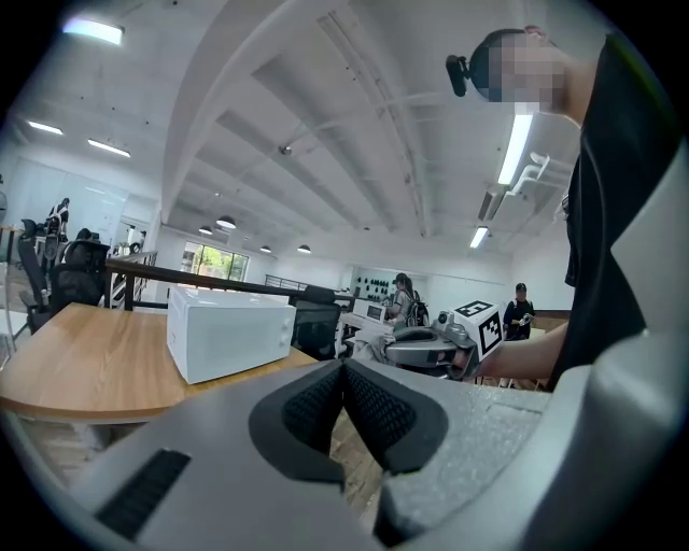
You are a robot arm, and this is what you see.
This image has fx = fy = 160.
I'm trying to tell which is farther from the camera, the spot at (463,186) or the spot at (325,337).
spot at (463,186)
Tell me how far into the scene the spot at (266,208) sits, measured from the camera. Use feet. Just the number.
16.8
Is the spot at (314,239) nearer to the point the photo was taken from than the spot at (291,182)?
Nope.
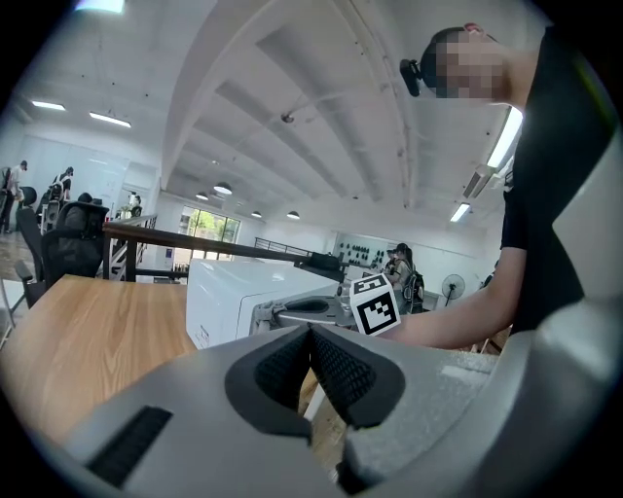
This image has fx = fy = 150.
I'm trying to tell which is farther from the camera, the spot at (343,308) or the spot at (429,289).
spot at (429,289)
Tell me how far into the scene the spot at (288,149) sits, measured from the camera. Use feet. Just the number.
11.4
Is the spot at (313,215) nearer to the point the photo was taken from than the spot at (227,135)?
Nope.
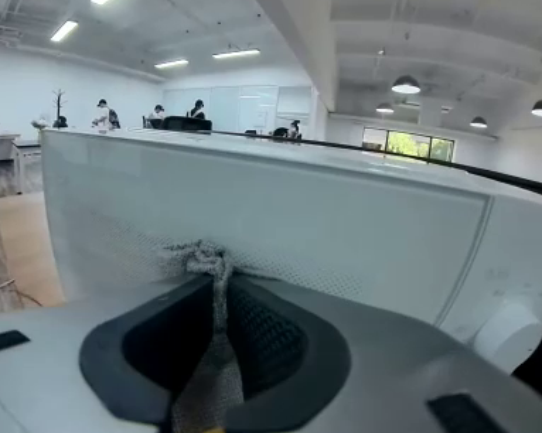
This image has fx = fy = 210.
I'm trying to tell which is farther from the camera, the spot at (190,41) or the spot at (47,31).
spot at (190,41)
Tell me how far into the scene the spot at (347,64) sits, measured from the camera. Use feet. Just the number.
16.0
Is the spot at (358,210) nearer to the point the photo was taken from than the spot at (81,20)?
Yep.
